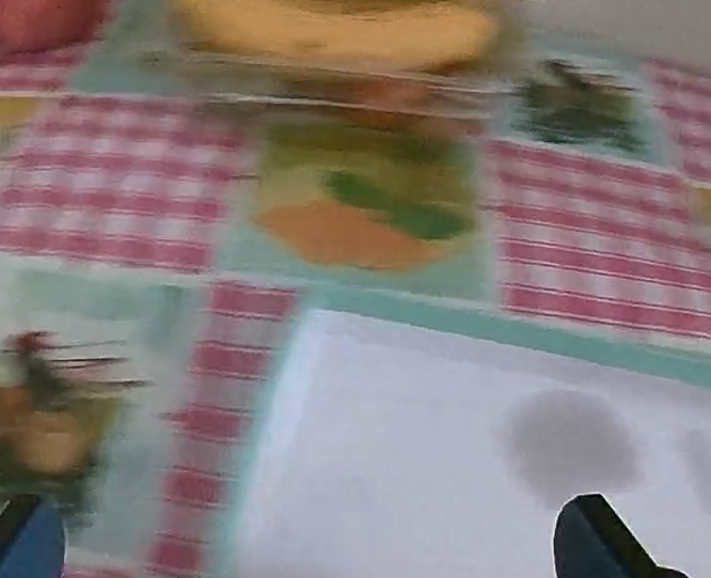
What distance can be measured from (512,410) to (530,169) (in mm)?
145

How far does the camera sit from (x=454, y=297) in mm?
272

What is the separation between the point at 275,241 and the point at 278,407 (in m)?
0.084

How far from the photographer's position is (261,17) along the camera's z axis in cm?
28.0

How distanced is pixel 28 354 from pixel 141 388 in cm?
5.3

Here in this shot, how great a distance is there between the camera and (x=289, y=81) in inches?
11.41

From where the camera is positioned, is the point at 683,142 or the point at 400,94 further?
the point at 683,142

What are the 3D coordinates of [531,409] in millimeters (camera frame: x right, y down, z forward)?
(69, 46, 246)

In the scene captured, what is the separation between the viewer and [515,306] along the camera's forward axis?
0.890 feet

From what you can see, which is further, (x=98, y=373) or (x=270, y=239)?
(x=270, y=239)

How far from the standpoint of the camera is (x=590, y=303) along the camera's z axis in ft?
0.904

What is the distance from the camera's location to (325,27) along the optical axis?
0.932 feet

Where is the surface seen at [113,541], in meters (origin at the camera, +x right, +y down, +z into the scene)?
(-0.084, 0.089, 0.208)

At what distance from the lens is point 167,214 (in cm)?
28.8

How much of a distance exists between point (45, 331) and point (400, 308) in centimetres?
14.7

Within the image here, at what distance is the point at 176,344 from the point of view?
10.00 inches

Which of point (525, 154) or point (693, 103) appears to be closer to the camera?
point (525, 154)
